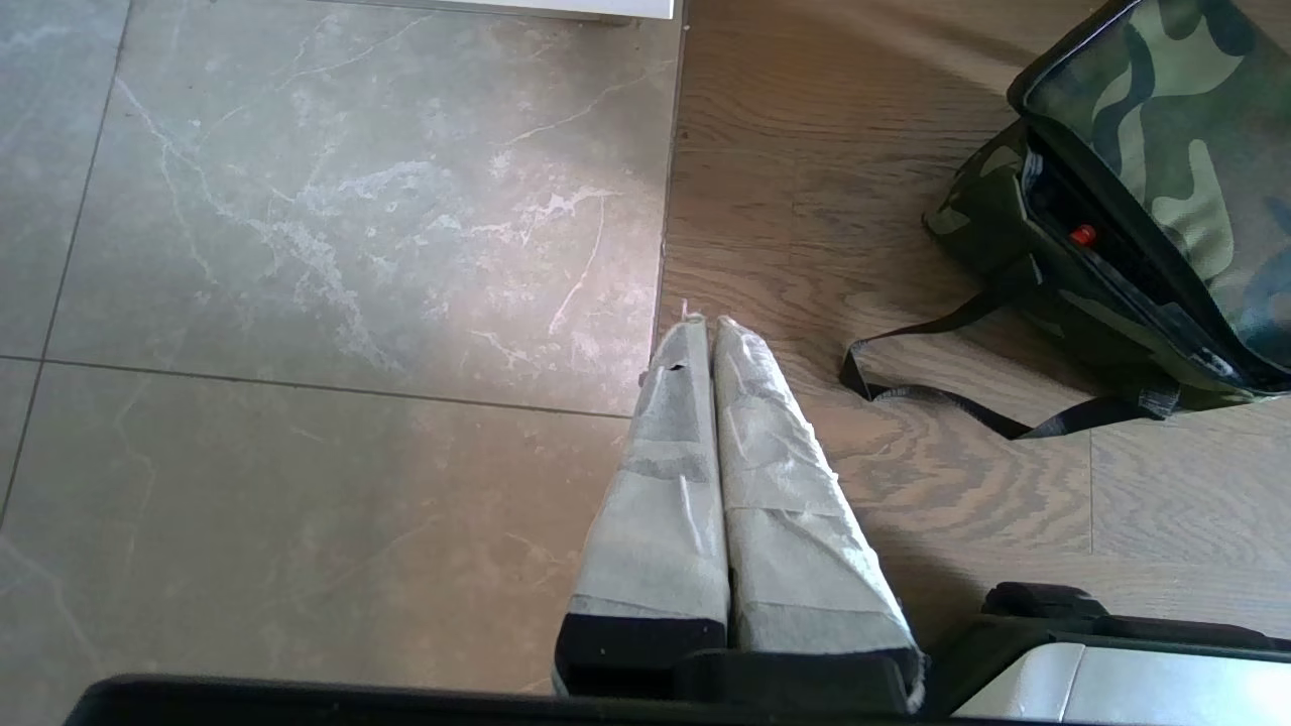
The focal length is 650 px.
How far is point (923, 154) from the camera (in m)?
0.68
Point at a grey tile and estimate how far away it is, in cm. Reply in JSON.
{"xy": [374, 223], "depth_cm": 66.3}
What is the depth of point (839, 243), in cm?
66.5
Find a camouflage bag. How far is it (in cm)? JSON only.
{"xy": [1113, 213], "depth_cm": 51.0}
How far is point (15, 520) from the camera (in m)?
0.62
